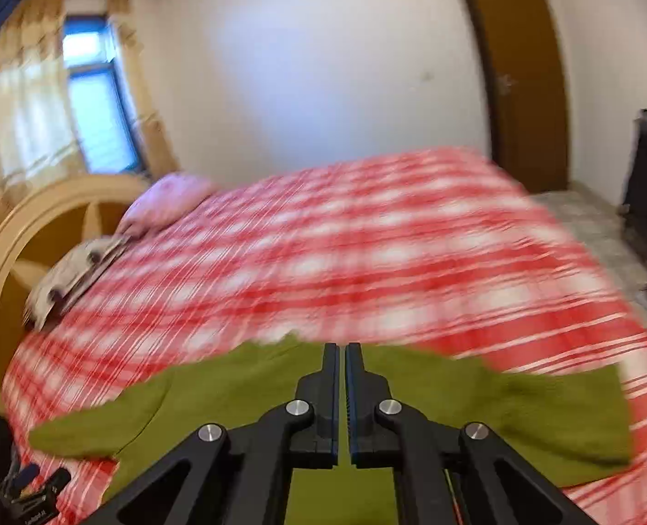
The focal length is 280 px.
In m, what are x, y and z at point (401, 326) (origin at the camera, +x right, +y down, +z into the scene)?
(0.108, 0.089, 0.372)

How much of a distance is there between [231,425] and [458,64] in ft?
7.92

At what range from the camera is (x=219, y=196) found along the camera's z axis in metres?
1.46

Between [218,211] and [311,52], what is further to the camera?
[311,52]

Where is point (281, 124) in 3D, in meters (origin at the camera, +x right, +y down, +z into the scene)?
(-0.346, -1.105, 2.055)

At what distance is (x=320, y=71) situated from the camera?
1.79 m

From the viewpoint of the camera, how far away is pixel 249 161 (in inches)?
88.31

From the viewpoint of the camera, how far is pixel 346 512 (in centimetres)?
17.8

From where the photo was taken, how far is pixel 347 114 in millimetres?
1952

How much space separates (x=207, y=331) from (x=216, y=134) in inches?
85.99

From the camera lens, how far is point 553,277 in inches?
13.55

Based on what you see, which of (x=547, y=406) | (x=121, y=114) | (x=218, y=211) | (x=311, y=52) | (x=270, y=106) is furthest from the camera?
(x=270, y=106)

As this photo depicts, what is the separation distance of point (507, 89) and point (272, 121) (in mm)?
1864

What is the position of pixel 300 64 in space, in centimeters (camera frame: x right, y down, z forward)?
(-19.9, -152.6, 177.3)

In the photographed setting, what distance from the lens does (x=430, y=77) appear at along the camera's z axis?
5.525ft

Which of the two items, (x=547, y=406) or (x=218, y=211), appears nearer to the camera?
(x=547, y=406)

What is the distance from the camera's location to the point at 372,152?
6.832ft

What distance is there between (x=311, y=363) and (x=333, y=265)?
23.6 cm

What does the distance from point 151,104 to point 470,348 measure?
2.27 metres

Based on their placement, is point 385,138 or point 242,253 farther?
point 385,138

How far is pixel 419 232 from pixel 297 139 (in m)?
1.83

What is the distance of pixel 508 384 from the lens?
237mm

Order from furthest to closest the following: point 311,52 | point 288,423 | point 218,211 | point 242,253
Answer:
point 311,52
point 218,211
point 242,253
point 288,423
